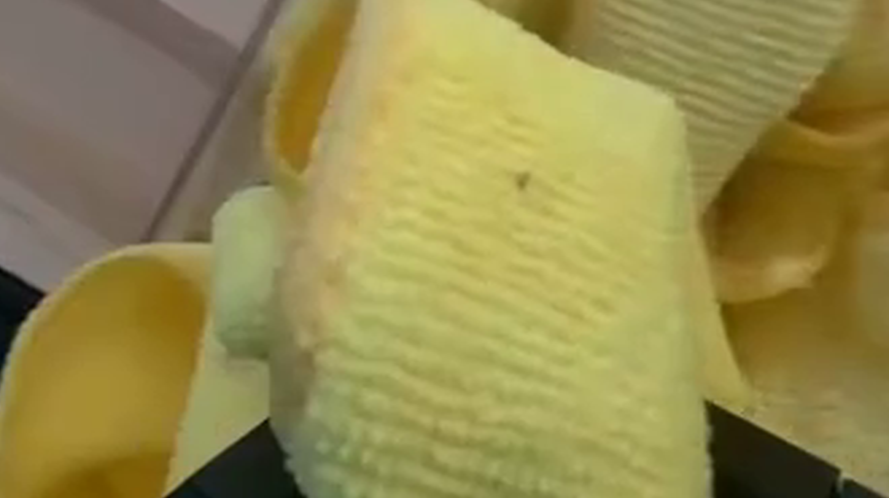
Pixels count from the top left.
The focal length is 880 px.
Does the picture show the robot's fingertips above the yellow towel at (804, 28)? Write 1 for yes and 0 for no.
0.
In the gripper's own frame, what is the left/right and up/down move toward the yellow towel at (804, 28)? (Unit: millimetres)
The gripper should go 42 millimetres right and 43 millimetres up.
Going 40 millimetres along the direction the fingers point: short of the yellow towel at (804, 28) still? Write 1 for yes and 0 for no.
0
